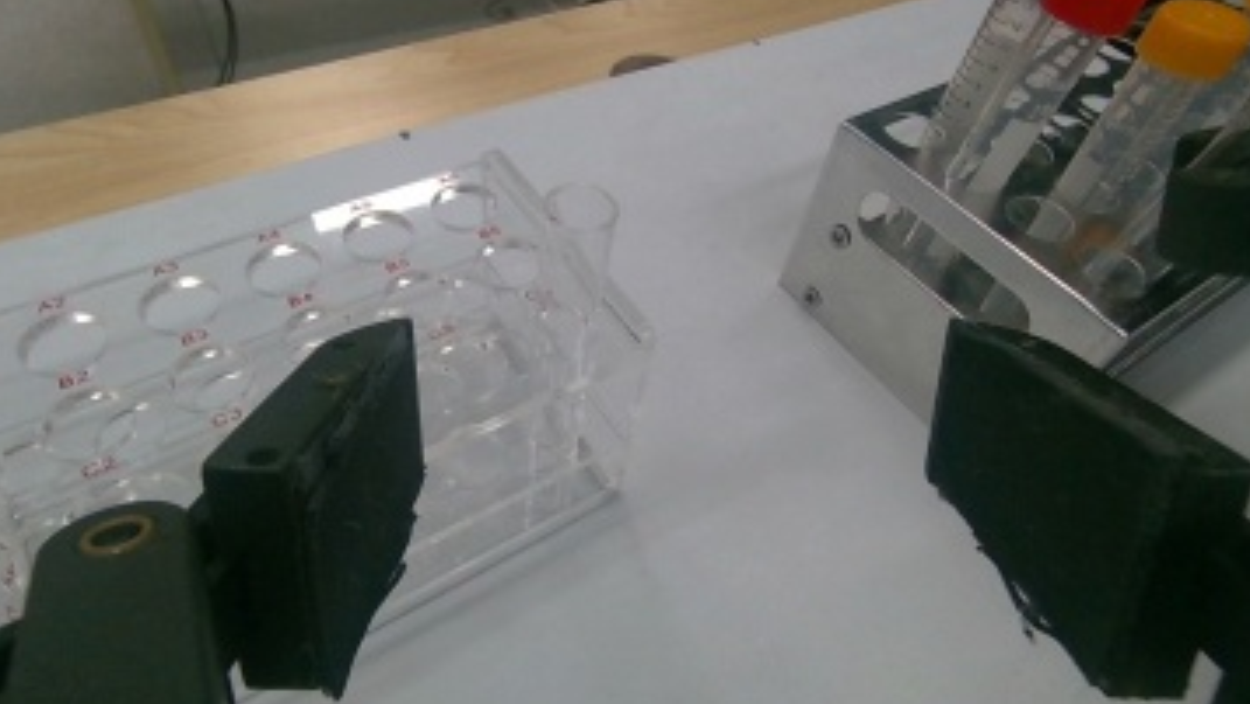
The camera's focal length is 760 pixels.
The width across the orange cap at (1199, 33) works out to 2.0 centimetres.
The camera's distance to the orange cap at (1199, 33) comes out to 17.7 centimetres.
